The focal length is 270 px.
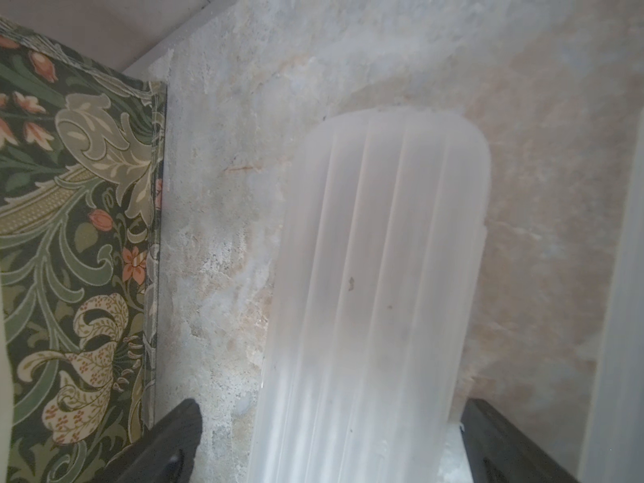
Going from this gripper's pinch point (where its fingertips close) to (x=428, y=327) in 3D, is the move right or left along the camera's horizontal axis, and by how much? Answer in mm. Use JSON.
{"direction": "right", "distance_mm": 37}

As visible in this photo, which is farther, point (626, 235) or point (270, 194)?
point (270, 194)

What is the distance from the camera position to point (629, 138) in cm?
7.4

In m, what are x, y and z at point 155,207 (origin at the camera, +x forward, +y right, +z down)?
(0.221, -0.131, -0.025)

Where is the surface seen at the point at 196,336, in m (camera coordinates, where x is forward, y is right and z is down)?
(0.187, -0.086, 0.061)

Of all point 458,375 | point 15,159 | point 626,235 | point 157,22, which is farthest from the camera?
point 157,22

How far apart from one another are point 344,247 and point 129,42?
21.5cm

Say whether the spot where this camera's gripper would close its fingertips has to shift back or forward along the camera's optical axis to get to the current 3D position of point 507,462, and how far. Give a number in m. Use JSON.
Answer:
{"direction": "back", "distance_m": 0.026}

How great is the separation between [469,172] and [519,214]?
2.1 centimetres

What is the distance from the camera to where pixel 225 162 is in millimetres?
179

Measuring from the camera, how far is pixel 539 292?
0.08 m

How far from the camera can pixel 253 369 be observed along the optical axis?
15.5 centimetres

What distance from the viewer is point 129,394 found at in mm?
204

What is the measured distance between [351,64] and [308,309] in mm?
112

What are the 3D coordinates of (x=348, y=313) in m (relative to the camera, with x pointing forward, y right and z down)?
(0.120, 0.012, 0.030)

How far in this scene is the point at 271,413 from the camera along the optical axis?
143 millimetres

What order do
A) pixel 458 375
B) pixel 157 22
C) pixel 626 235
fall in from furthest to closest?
pixel 157 22 → pixel 458 375 → pixel 626 235

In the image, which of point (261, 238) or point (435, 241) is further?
point (261, 238)

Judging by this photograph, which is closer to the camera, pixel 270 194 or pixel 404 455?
pixel 404 455

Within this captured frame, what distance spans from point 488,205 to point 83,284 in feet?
0.75

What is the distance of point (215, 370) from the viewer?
0.570 ft

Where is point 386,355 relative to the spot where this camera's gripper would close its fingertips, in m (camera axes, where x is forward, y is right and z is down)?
(0.017, 0.022, -0.010)

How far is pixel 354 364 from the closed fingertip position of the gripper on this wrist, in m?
0.03

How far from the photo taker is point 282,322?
0.14 m

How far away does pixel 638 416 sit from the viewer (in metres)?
0.07

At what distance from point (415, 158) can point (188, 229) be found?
0.529 ft

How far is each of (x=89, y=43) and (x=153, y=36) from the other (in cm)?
4.8
